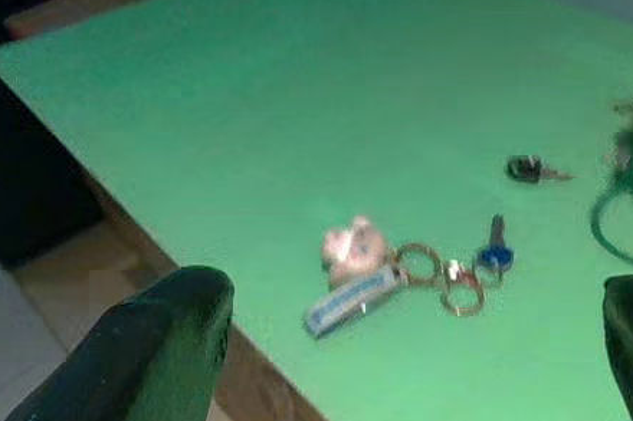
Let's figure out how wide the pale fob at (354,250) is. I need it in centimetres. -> 3.6cm
